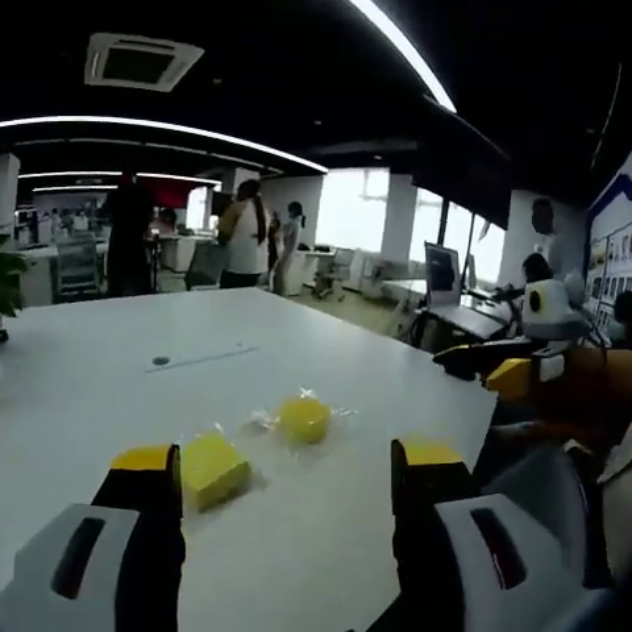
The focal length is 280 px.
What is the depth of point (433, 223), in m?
4.25
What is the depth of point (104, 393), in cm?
42.0
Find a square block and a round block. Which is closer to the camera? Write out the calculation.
Square block: at (211, 470), depth ~ 27.2 cm
Round block: at (303, 419), depth ~ 39.3 cm
Depths: 27.2 < 39.3
Closer: square block
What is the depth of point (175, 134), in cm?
409.3
